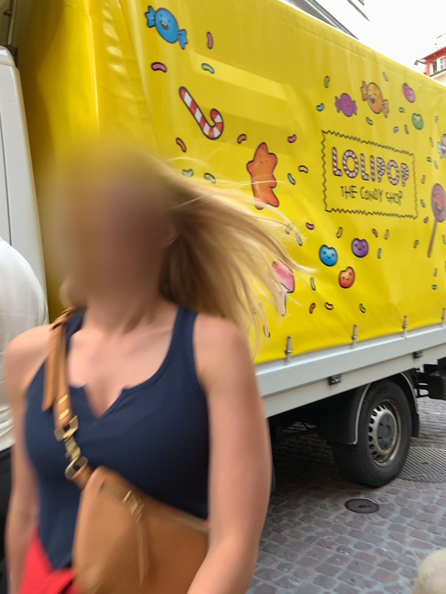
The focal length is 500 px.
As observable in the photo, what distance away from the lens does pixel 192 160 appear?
6.84 ft

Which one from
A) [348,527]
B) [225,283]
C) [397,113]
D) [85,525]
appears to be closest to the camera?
[85,525]

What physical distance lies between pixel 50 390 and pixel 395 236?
283cm

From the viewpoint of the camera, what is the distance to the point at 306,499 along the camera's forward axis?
9.85ft

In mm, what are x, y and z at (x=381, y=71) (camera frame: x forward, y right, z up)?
(3109, 995, 1419)

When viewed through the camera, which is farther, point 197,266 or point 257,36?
point 257,36

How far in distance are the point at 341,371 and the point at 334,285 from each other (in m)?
0.50

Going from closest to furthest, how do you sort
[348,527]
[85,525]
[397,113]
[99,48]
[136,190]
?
1. [85,525]
2. [136,190]
3. [99,48]
4. [348,527]
5. [397,113]

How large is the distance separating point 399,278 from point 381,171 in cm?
70

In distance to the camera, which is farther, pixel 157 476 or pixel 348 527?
pixel 348 527

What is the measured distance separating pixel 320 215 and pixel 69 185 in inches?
53.5

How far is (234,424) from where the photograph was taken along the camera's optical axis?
0.69 m

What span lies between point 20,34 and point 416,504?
3.15 metres

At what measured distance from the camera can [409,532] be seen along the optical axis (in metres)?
2.58

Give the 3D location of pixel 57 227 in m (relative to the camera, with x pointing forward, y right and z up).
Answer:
(1.98, -0.66, 0.28)

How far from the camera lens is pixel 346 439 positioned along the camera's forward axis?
118 inches

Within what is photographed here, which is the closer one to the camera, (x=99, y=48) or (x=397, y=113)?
(x=99, y=48)

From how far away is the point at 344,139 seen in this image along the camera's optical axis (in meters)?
2.82

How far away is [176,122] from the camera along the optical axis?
202cm

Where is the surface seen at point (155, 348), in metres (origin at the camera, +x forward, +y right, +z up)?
(0.74, -0.10, -0.08)

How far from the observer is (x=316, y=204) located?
2.65 metres

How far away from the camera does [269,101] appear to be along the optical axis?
7.95 feet

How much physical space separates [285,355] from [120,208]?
1790 millimetres
